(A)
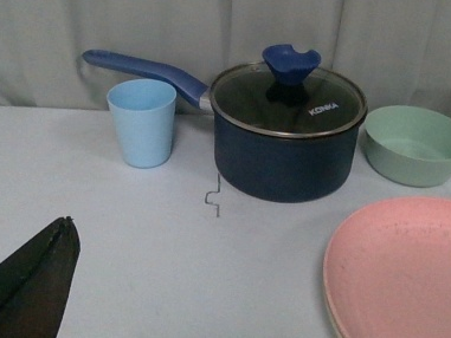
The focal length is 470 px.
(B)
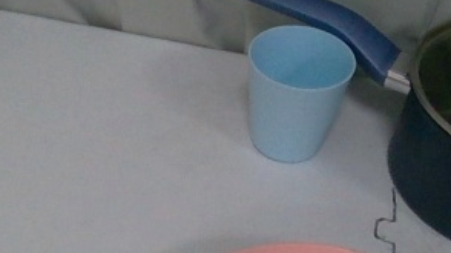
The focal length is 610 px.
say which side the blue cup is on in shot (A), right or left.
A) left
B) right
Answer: A
